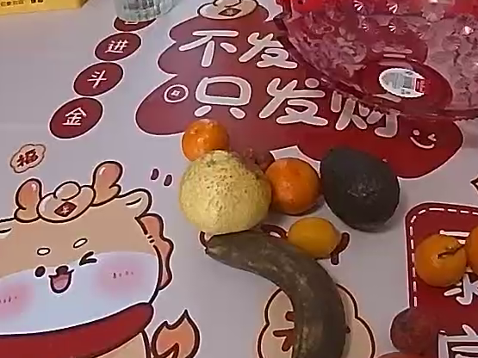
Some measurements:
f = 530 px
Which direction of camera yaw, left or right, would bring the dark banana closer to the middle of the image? right
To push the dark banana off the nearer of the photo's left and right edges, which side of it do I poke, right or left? left
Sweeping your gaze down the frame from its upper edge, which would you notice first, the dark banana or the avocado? the avocado
